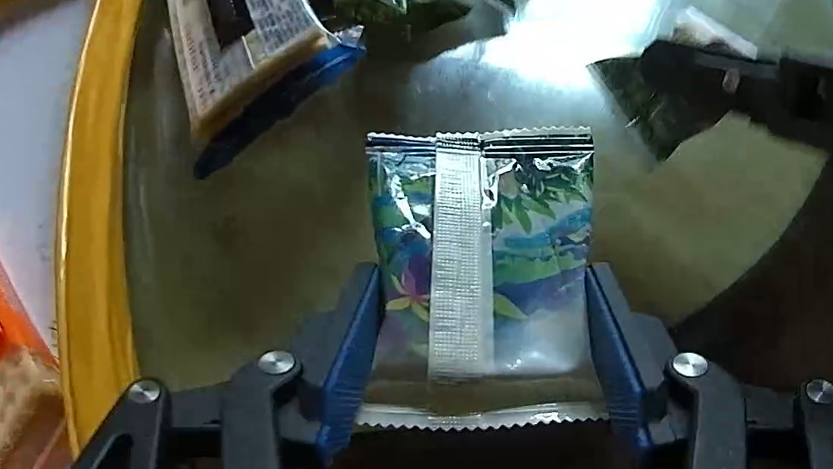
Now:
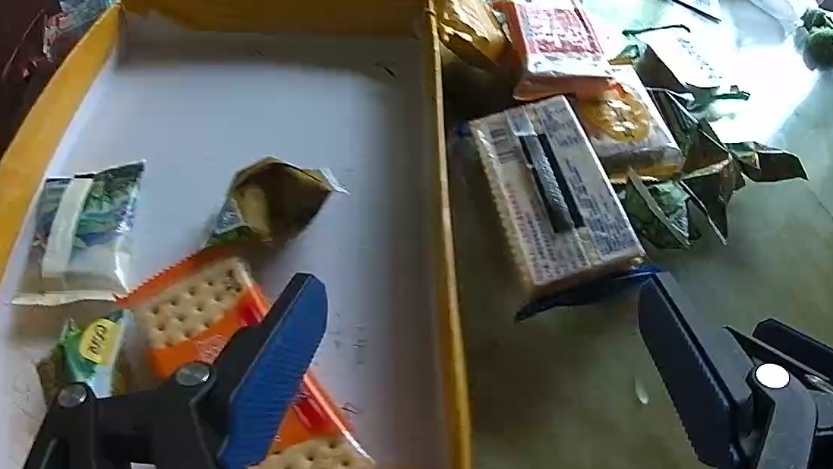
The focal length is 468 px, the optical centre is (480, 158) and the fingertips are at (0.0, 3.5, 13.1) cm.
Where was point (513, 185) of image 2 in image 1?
[191, 22]
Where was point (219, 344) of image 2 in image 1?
out of view
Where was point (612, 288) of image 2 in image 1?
[301, 92]
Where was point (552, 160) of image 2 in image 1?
out of view
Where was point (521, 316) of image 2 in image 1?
[207, 168]
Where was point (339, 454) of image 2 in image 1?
[19, 372]
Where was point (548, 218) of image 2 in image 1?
[217, 37]
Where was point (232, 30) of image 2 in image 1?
out of view
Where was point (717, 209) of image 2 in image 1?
out of view
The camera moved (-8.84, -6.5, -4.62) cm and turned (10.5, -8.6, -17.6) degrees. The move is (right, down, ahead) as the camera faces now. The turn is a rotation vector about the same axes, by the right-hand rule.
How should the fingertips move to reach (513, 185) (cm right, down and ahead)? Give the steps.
In image 1: (191, 22)
Lens distortion: too large to triangulate
Depth ≈ 22.4 cm
Right of the camera = (x − centre x) × depth / focal length = (513 − 480) × 22.4 / 468 = 1.6 cm
Down from the camera = (y − centre y) × depth / focal length = (185 − 158) × 22.4 / 468 = 1.3 cm
From the fingertips = (right, down, depth) − fingertips = (1.6, 1.3, 22.4) − (0.0, 3.5, 13.1) = (1.6, -2.2, 9.3) cm
Is that point where the fingertips would close? no
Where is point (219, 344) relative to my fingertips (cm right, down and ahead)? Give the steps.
In image 1: out of view, so can't triangulate
Depth ≈ 14.2 cm
Right of the camera ≈ -9.5 cm
Down from the camera ≈ 6.8 cm
From the fingertips = (right, down, depth) − fingertips = (-9.5, 6.8, 14.2) − (0.0, 3.5, 13.1) = (-9.5, 3.3, 1.1) cm
Is that point where the fingertips would close? no
